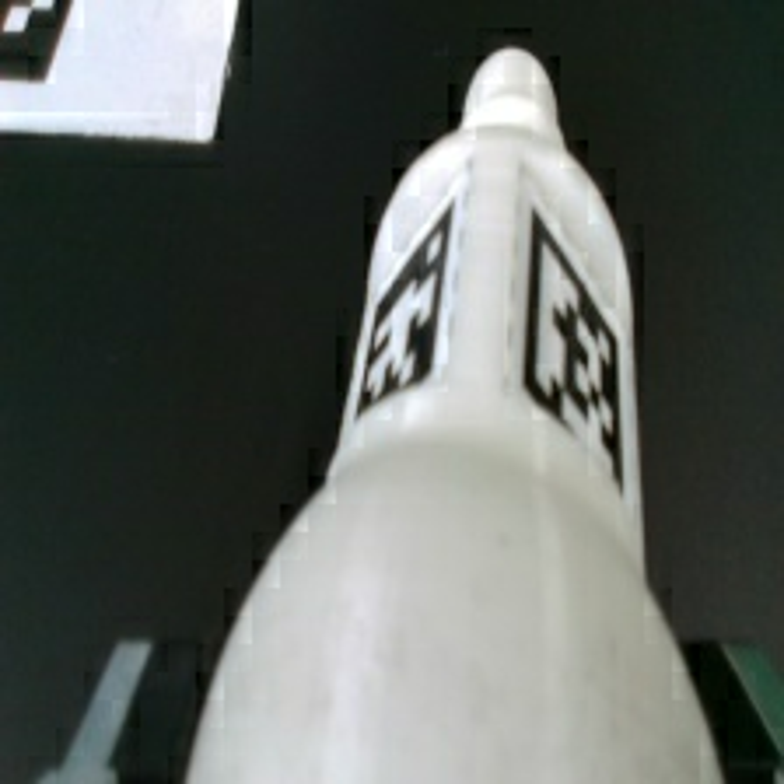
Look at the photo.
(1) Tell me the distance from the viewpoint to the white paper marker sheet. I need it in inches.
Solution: 6.4 in
